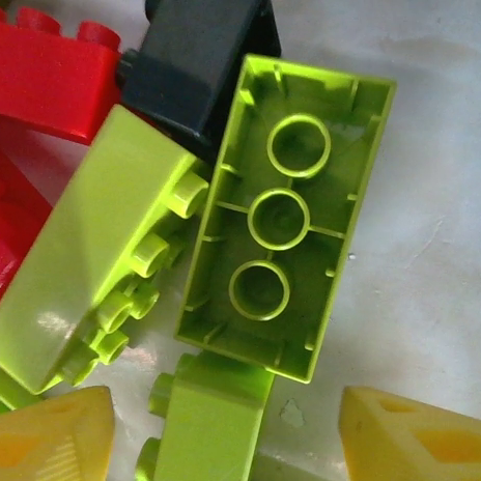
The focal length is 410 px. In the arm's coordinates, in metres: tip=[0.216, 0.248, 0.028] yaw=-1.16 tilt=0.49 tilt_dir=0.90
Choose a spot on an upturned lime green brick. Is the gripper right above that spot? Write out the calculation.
Upturned lime green brick: pixel (282, 218)
Where the gripper would land: (227, 407)
Gap right in the image: about 0.012 m
Gap up in the image: about 0.044 m
Image right, in the arm's axes = (cos(yaw), sin(yaw)) = (cos(-1.16), sin(-1.16)) = (0.399, -0.917)
Image up, in the arm's axes = (-sin(yaw), cos(yaw)) = (0.917, 0.399)
Move = gap right * image right + gap up * image up = 0.012 * (0.399, -0.917) + 0.044 * (0.917, 0.399) = (0.045, 0.007) m
Goal = tip + move = (0.216, 0.248) + (0.045, 0.007) = (0.261, 0.255) m
Length of the move = sqrt(0.045^2 + 0.007^2) = 0.046 m
Lined up (within 0.02 m)? 0.046 >= 0.02, so no
